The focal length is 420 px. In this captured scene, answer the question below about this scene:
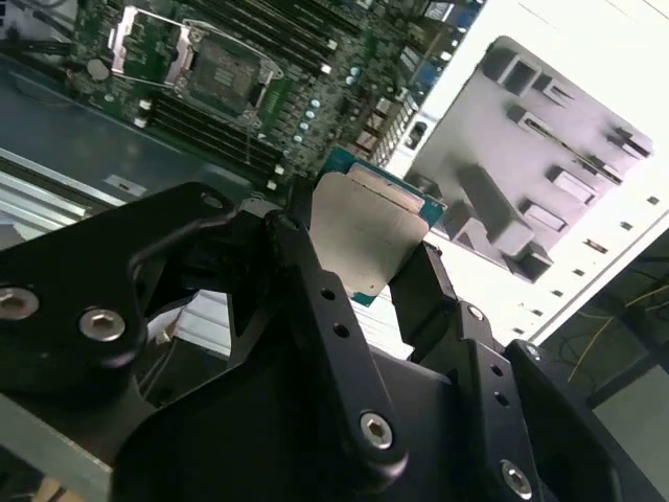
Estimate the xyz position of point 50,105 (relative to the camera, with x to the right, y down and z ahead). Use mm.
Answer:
(-271, -137, 393)

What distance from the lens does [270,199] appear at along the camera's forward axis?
0.467m

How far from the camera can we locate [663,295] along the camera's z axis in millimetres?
1538

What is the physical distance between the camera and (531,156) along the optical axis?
1.504 feet

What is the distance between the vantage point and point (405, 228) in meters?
0.148

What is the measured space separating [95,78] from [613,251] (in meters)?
0.635

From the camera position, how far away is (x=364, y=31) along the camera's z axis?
0.388 meters

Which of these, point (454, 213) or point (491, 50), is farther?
point (454, 213)

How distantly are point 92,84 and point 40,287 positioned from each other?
0.443m

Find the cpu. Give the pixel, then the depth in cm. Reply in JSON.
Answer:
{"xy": [367, 225], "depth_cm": 14.8}

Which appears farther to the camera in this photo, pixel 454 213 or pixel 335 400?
pixel 454 213

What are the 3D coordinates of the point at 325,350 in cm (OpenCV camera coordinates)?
(-0.1, 1.8, 7.3)

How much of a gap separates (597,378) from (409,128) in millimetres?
2009

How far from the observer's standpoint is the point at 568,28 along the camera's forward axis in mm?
394

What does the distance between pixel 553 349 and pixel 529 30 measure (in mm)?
1648

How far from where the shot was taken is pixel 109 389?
6.1cm

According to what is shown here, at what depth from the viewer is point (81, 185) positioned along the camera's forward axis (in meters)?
0.316

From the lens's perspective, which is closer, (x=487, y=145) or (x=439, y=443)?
(x=439, y=443)
